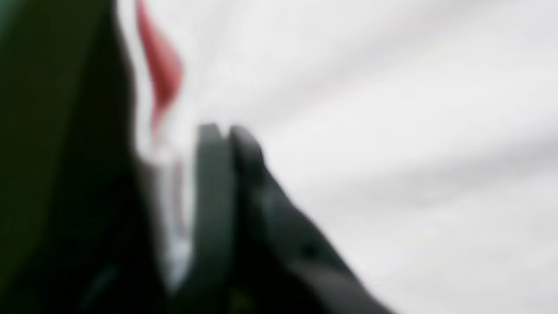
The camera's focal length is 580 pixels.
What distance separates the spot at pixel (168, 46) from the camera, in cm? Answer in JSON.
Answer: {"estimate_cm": 11.4}
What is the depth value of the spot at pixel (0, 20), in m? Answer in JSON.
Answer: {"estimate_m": 0.100}
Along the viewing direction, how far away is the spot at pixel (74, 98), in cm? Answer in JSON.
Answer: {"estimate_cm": 10.8}
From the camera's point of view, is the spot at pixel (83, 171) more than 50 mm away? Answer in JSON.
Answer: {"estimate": true}
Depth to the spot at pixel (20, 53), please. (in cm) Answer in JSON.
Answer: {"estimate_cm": 10.3}
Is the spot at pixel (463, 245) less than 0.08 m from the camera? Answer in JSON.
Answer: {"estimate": false}
